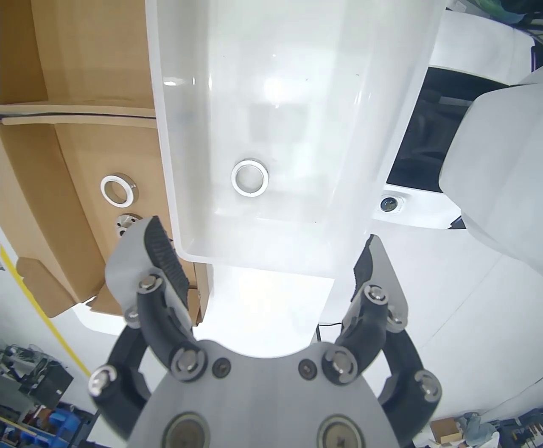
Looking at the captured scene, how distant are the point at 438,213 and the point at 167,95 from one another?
0.827m

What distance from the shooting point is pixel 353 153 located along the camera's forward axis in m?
0.250

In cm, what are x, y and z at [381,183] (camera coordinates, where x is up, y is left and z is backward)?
(3.8, -10.1, -17.4)

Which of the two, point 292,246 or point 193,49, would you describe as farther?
point 292,246

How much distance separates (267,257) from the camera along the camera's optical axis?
0.246 metres

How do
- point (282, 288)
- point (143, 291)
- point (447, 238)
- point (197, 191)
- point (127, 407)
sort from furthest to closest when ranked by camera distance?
1. point (447, 238)
2. point (282, 288)
3. point (197, 191)
4. point (143, 291)
5. point (127, 407)

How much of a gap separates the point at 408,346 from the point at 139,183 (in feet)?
1.118

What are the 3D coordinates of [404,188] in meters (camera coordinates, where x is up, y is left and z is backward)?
(0.118, -0.426, -0.606)

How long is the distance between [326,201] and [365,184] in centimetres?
8.6

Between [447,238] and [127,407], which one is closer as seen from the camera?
[127,407]

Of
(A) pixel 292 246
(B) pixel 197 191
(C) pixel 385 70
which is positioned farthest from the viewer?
(A) pixel 292 246

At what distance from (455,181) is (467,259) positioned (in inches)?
52.18

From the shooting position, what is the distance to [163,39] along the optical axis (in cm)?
14.0

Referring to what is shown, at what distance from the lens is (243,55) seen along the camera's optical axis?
0.686ft

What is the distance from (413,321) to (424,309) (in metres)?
0.135

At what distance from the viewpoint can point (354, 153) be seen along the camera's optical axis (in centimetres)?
24.9

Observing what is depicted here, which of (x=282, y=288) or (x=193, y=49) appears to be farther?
(x=282, y=288)

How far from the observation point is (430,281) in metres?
1.260

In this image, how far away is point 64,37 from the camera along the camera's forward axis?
20.4cm

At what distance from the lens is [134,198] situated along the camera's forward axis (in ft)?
0.967

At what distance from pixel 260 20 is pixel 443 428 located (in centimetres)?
429.2

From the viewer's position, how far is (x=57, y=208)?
289 mm

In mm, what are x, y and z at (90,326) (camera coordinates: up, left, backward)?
(-269, 468, -517)
